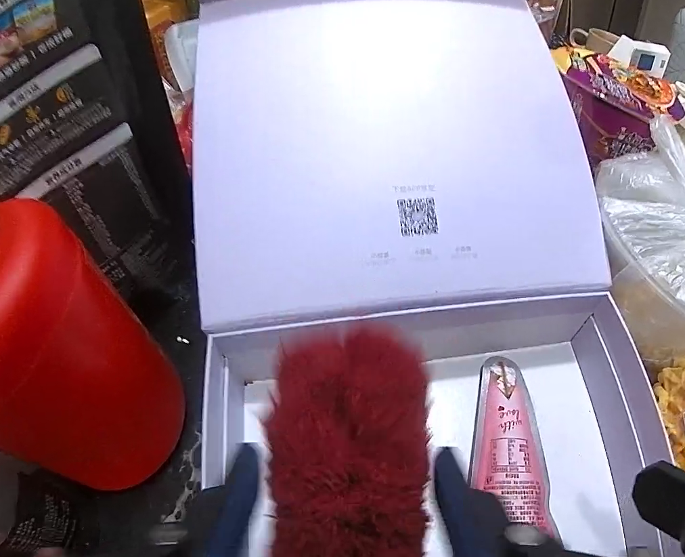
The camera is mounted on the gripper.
Is the spot at pixel (185, 316) nearer to the point the photo was taken from than the spot at pixel (545, 419)? Format: JSON Answer: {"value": false}
Range to the open white box @ (590, 356) (cm)? Format: JSON Answer: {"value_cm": 21.6}
How far does the open white box @ (590, 356) sit from the spot at pixel (299, 0) (cm)? Format: JSON Answer: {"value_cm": 28.6}
